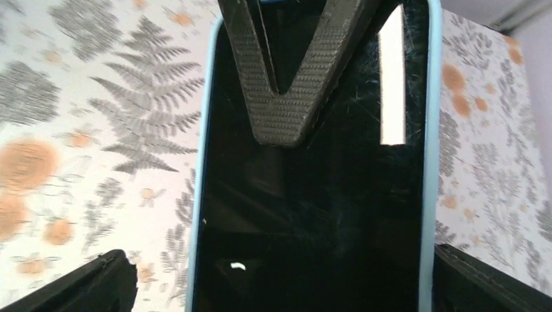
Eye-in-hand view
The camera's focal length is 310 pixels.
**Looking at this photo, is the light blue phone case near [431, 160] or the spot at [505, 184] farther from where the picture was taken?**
the spot at [505, 184]

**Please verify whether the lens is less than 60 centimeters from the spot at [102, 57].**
yes

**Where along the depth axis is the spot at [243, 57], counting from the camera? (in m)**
0.094 meters

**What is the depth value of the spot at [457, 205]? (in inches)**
14.0 inches

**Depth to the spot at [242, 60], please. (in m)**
0.094 meters

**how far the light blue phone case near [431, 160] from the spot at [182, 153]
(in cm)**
22.9 centimeters

